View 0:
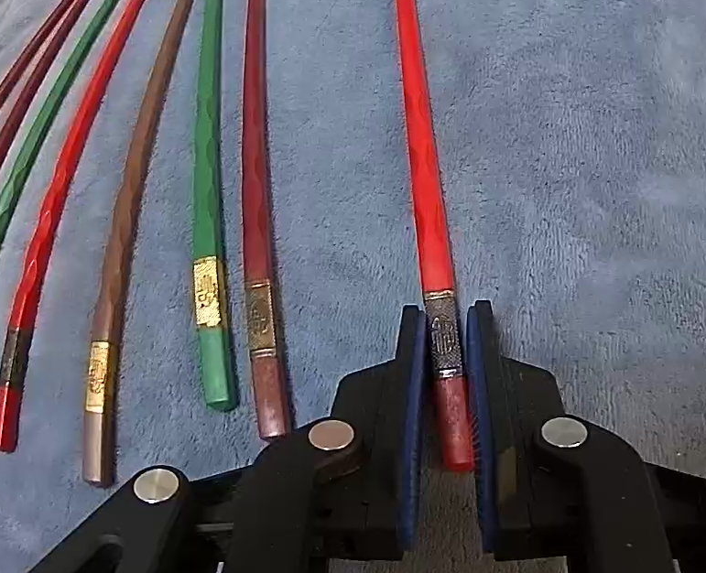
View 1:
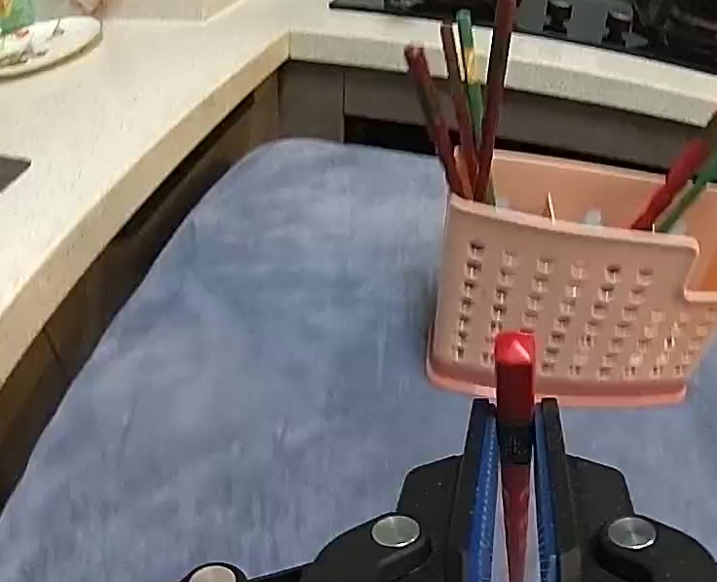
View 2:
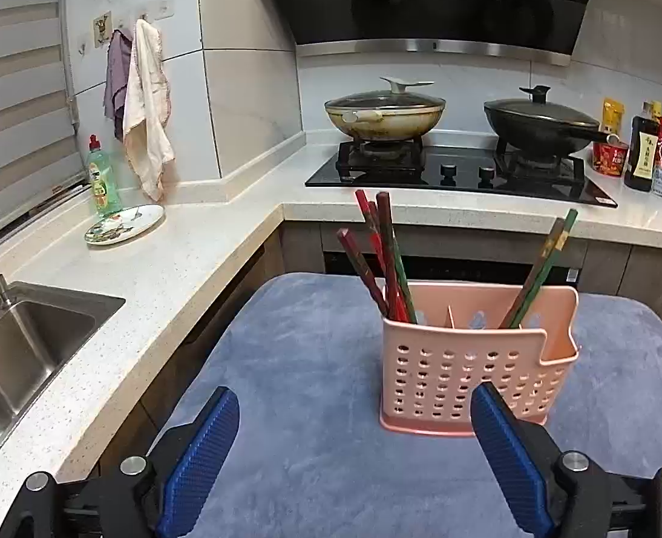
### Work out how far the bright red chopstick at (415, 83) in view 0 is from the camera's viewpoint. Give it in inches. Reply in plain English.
Approximately 6.0 in.

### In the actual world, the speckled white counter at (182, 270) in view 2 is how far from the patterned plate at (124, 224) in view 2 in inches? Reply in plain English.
12.5 in

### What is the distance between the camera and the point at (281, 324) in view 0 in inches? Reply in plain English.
Estimated at 5.5 in.

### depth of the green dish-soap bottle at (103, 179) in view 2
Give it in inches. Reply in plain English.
The camera is 32.4 in from the green dish-soap bottle at (103, 179) in view 2.

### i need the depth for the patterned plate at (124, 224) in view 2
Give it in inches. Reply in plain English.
It's about 29.7 in away.

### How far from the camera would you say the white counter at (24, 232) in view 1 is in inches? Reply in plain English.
Approximately 16.4 in.

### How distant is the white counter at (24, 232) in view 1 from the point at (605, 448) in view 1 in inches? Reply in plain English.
roughly 17.6 in

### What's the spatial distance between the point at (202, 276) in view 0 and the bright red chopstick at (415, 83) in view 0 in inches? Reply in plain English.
3.1 in or so.

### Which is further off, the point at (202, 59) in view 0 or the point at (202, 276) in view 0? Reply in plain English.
I'd go with the point at (202, 59) in view 0.

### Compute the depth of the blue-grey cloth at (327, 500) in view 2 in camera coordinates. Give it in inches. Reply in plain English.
It's 11.5 in away.

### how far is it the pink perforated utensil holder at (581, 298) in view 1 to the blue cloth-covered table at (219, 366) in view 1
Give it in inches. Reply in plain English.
Just about 9.4 in.

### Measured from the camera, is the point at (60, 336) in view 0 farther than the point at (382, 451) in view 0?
yes

